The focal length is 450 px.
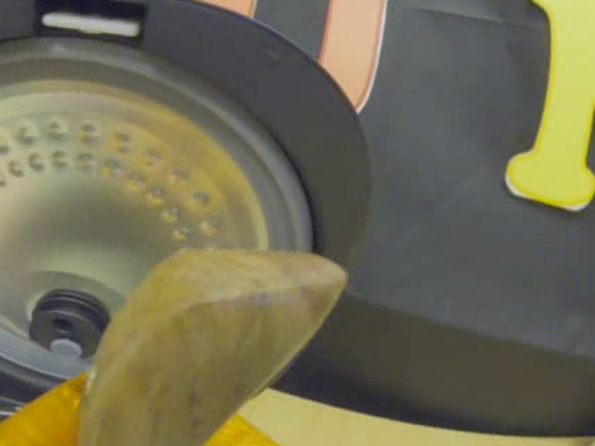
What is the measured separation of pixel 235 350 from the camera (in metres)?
0.072

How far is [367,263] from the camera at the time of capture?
1.805ft

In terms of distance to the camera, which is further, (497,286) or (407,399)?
(407,399)

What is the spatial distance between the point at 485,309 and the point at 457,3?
40.1cm

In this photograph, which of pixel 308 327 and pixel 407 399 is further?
pixel 407 399

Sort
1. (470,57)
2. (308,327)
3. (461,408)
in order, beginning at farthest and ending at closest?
(461,408)
(470,57)
(308,327)

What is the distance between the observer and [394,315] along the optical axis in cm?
54.8

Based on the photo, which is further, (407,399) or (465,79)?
(407,399)

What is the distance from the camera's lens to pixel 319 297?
0.080 meters

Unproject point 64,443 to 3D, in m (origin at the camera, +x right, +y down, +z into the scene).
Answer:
(-0.048, 0.060, 0.083)

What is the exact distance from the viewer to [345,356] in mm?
581

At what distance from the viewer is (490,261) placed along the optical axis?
0.503 metres

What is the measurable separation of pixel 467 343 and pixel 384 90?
35.0cm

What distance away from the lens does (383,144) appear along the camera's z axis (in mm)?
533

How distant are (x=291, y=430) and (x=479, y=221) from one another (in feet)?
1.094

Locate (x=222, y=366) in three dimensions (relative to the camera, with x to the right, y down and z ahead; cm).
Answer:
(-1.1, 2.7, 7.1)

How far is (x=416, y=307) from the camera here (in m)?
0.537

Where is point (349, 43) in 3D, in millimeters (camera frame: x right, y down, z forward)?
(81, -243, 526)

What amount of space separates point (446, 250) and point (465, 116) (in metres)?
0.171

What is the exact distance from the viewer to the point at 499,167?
0.493m

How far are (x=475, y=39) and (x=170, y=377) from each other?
1.819 ft

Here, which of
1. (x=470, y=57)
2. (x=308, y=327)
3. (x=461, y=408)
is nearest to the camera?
(x=308, y=327)
